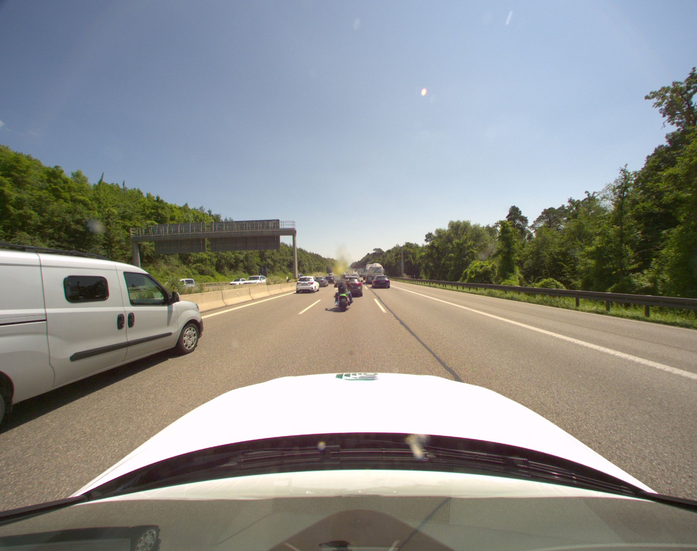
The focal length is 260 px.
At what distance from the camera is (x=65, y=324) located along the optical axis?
9.90 feet

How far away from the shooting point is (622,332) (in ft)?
21.1

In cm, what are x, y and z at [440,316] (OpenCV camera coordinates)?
(313, 151, 936)

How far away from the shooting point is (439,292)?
21.1 m

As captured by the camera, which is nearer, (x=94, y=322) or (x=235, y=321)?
(x=94, y=322)

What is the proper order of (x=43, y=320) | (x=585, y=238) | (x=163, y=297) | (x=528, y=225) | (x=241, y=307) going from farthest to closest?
1. (x=528, y=225)
2. (x=585, y=238)
3. (x=241, y=307)
4. (x=163, y=297)
5. (x=43, y=320)

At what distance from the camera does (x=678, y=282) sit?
16.9 m

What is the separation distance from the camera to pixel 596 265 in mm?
22853

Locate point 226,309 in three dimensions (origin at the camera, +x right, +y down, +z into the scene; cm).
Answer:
(-608, 166, 1248)

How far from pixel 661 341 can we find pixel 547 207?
7383 centimetres

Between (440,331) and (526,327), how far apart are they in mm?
2453

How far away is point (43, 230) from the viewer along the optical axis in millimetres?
30564

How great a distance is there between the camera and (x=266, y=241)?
1393 inches

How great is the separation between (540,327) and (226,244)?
3635cm

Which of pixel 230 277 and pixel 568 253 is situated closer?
pixel 568 253

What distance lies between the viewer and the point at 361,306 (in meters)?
12.9

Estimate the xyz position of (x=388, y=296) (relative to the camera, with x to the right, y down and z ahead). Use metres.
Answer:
(2.49, 1.56, 18.64)

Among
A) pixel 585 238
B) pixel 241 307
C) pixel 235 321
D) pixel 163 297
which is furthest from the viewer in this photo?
pixel 585 238

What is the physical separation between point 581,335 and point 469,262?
42747mm

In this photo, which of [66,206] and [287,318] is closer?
[287,318]

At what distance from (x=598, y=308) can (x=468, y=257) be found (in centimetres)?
3688

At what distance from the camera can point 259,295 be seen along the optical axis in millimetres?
18270

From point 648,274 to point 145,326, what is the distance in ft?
95.3
